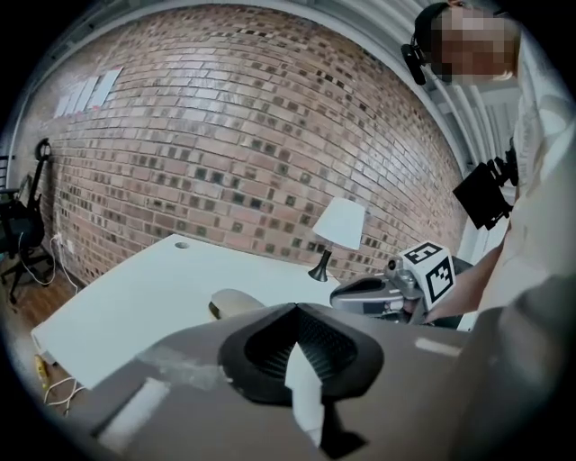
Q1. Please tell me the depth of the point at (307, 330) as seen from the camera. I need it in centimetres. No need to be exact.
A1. 9 cm.

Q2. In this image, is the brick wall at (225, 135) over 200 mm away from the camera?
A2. Yes.

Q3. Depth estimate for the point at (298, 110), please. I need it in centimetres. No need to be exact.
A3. 48 cm.

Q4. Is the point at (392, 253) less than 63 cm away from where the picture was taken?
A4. No.

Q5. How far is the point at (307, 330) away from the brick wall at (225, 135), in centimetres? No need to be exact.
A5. 65 cm.

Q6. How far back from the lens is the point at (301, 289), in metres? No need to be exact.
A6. 0.47 m.

